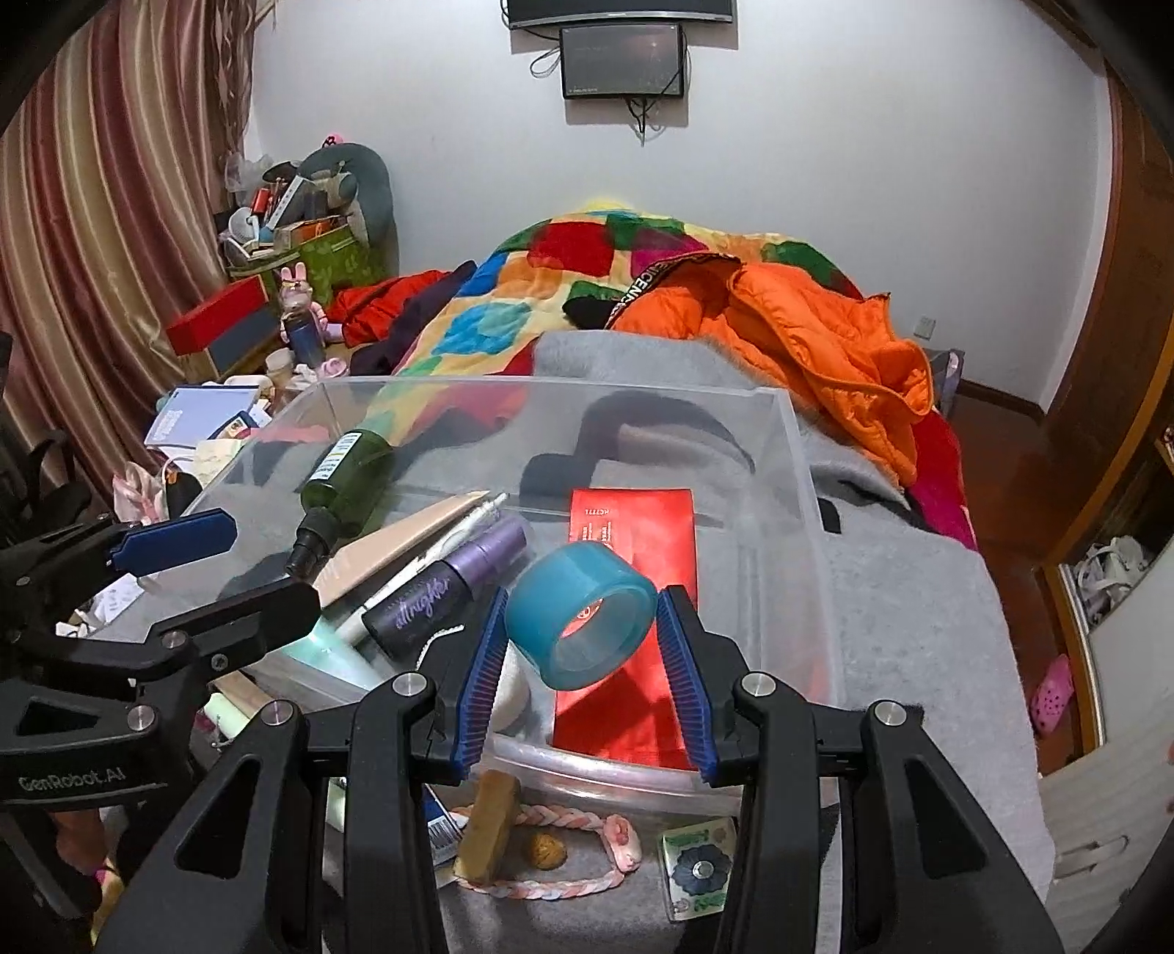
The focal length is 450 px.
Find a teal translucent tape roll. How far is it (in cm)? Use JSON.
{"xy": [580, 574], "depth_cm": 10.8}
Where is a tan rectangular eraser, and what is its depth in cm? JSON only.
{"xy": [499, 793], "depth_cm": 11.7}
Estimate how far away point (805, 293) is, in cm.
41.1
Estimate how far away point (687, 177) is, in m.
1.280
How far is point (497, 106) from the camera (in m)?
1.188
